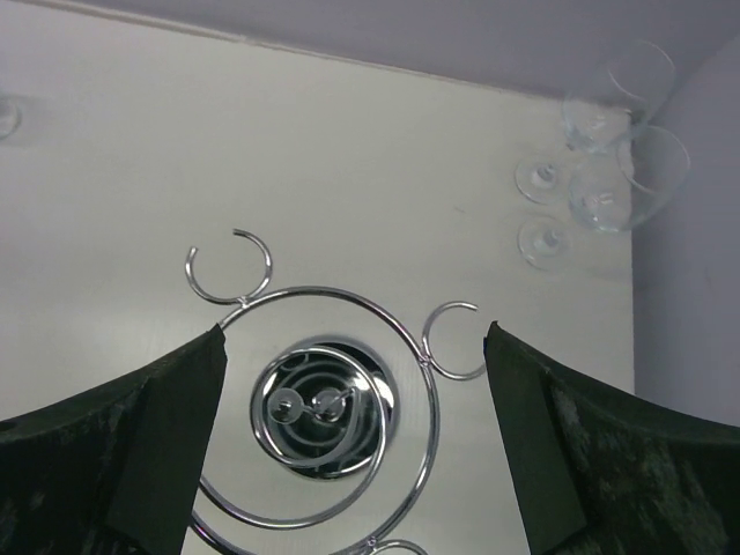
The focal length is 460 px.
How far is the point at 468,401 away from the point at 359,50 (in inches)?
18.04

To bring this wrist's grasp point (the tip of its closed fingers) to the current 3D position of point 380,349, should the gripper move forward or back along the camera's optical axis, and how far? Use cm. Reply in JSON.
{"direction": "forward", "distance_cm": 34.7}

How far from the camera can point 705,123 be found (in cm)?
51.9

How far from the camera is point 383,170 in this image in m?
0.56

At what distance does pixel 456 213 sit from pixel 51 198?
18.31 inches

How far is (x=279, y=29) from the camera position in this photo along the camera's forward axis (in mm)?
577

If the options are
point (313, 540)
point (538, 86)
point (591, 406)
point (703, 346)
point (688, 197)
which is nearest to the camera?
point (591, 406)

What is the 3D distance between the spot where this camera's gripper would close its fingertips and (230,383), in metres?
0.36

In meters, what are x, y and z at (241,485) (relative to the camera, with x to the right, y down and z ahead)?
(-0.131, 0.203, 0.445)

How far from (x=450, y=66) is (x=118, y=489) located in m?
0.62

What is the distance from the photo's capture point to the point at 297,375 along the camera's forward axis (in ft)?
1.53

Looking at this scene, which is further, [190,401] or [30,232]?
[30,232]

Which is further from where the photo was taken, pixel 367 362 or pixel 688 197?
pixel 688 197

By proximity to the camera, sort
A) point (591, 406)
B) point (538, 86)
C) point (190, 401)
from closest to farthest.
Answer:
point (591, 406)
point (190, 401)
point (538, 86)

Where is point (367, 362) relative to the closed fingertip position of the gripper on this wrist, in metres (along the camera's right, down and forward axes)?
(0.000, 0.067, 0.329)

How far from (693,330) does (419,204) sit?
0.33 m

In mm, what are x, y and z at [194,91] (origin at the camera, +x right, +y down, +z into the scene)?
(-222, -234, 560)

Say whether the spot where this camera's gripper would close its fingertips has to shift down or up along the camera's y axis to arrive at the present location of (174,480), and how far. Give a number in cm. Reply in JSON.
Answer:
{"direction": "down", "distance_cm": 2.9}

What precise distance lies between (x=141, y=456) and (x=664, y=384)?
22.62 inches

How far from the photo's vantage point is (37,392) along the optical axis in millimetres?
450

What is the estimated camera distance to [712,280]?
47.4 centimetres

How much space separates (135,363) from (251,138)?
289 millimetres

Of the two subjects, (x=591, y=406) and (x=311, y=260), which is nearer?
(x=591, y=406)

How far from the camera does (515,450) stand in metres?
0.12

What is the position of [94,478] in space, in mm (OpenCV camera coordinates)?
(-49, 35, 79)

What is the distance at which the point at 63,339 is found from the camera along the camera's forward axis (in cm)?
46.6

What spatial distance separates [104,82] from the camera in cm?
55.2
